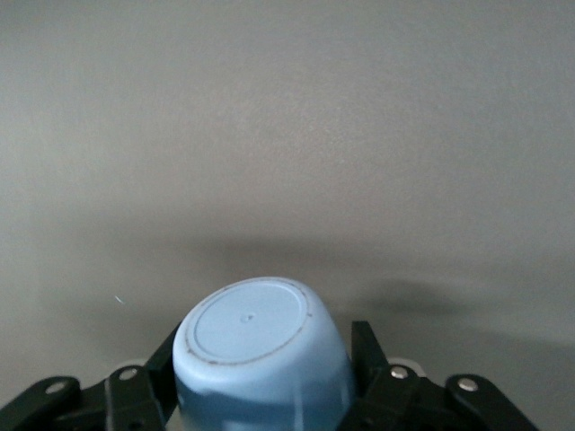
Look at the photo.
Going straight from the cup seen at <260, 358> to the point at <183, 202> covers 19.9cm.
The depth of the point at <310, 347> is 10.8cm.
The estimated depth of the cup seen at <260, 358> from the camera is 10.3cm.
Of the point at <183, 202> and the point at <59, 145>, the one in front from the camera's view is the point at <183, 202>.
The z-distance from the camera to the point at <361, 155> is 21.1cm.
